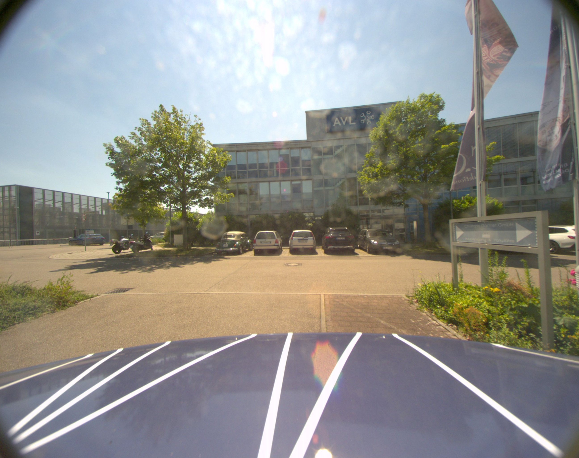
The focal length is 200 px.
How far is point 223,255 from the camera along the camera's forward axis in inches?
531

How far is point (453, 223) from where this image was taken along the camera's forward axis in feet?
54.8

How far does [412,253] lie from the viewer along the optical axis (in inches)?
464

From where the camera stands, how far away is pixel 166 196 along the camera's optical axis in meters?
14.4

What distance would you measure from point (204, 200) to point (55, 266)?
7.99 metres

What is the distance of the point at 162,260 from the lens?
37.6ft

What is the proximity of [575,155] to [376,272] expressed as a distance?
24.9m

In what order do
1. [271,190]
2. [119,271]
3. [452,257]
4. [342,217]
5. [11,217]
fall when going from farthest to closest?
[11,217], [271,190], [342,217], [119,271], [452,257]

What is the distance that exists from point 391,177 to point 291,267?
29.8 feet

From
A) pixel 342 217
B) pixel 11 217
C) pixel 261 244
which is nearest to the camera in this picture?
pixel 261 244

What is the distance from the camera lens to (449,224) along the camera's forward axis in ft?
56.2

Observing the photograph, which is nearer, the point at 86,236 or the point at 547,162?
the point at 547,162

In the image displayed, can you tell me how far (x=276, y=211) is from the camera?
2239 centimetres

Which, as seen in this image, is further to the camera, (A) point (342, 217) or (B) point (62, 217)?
(B) point (62, 217)

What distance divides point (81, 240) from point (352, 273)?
105ft

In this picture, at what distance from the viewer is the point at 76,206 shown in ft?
122

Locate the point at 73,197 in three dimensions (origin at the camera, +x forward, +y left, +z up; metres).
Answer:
(36.72, 39.28, 6.15)

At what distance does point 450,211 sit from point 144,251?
964 inches

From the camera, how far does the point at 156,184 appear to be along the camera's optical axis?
12.3 m

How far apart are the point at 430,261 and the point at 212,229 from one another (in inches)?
657

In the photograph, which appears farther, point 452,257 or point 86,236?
point 86,236

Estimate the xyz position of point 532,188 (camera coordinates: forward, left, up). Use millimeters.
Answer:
(18784, -22326, 3956)

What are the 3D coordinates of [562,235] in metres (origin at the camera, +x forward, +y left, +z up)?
(10.55, -14.11, -0.23)
